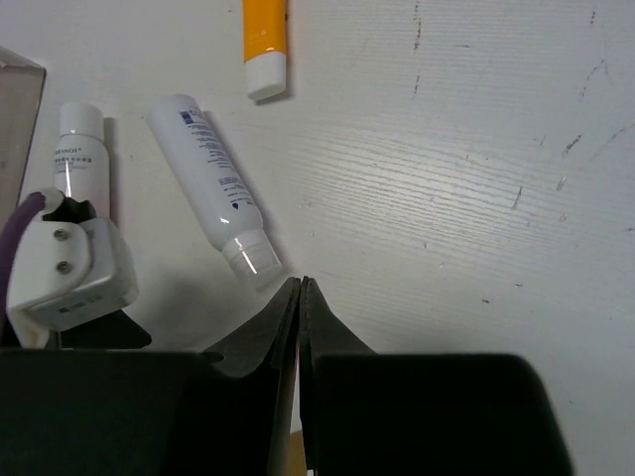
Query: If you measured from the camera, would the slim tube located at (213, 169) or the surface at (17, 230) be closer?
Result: surface at (17, 230)
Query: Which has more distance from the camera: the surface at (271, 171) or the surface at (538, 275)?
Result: surface at (271, 171)
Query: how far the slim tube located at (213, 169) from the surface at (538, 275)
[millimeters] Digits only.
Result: 229
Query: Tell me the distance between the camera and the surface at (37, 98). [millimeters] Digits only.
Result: 415
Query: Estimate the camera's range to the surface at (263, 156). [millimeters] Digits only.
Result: 311
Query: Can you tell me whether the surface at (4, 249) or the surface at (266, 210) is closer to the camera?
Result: surface at (4, 249)
